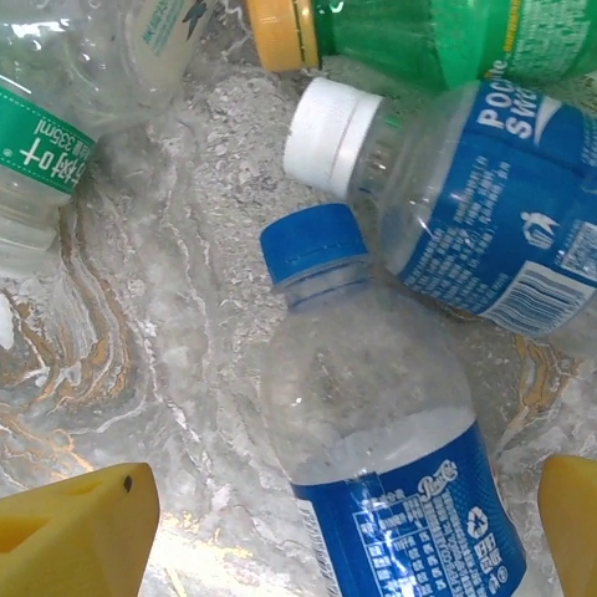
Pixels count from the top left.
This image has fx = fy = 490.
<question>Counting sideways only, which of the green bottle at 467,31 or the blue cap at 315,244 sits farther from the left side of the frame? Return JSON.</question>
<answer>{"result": "the green bottle"}</answer>
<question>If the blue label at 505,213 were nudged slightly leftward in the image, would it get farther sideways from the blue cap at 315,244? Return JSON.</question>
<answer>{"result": "no"}</answer>
